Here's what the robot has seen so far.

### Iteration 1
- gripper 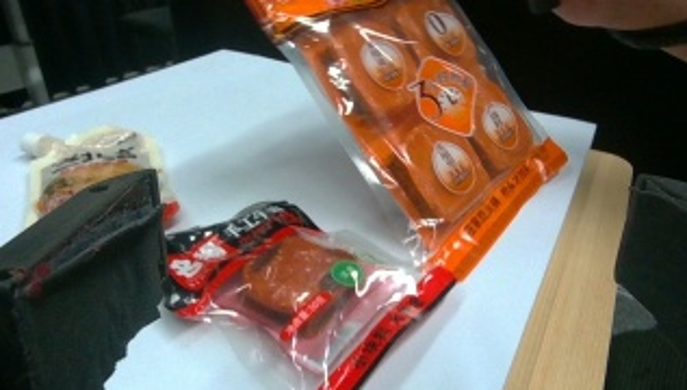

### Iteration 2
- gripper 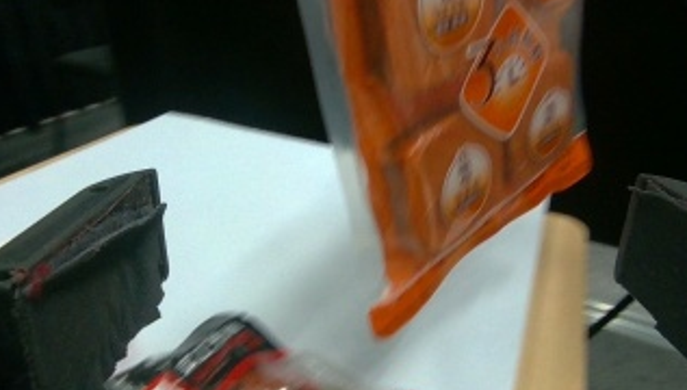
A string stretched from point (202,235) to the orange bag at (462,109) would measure 266 millimeters.
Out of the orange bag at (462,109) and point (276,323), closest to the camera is the orange bag at (462,109).
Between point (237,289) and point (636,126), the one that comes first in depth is point (237,289).
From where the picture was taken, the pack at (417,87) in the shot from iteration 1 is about 319 millimeters away.
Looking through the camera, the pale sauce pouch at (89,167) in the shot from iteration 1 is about 343 millimeters away.
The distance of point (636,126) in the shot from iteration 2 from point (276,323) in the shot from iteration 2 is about 988 millimeters.
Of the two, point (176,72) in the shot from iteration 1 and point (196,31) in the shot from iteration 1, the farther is point (196,31) in the shot from iteration 1.
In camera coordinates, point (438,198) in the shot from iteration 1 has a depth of 303 millimeters.
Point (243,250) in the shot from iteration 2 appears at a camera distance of 385 millimeters.
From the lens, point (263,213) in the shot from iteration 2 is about 436 millimeters away.
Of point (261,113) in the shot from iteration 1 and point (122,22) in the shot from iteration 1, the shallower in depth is point (261,113) in the shot from iteration 1.
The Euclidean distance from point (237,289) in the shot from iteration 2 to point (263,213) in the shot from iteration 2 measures 105 millimeters.
